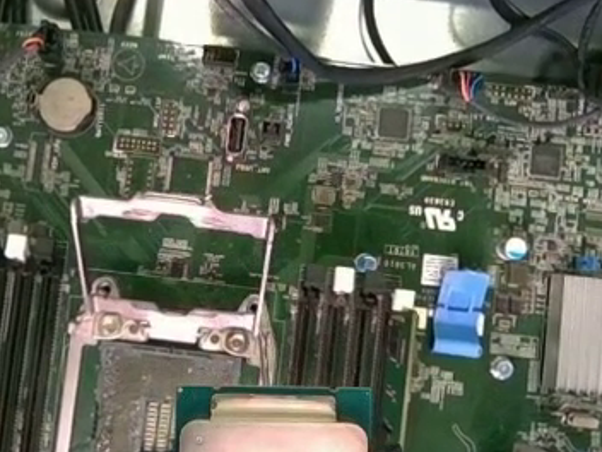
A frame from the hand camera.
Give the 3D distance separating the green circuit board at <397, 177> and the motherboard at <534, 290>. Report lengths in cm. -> A straight line from the green circuit board at <397, 177> to the motherboard at <534, 290> would be 6.5 centimetres long.
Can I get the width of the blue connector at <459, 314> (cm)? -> In reality, the blue connector at <459, 314> is 1.7 centimetres wide.
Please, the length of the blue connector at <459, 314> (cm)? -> End to end, the blue connector at <459, 314> spans about 3.0 centimetres.
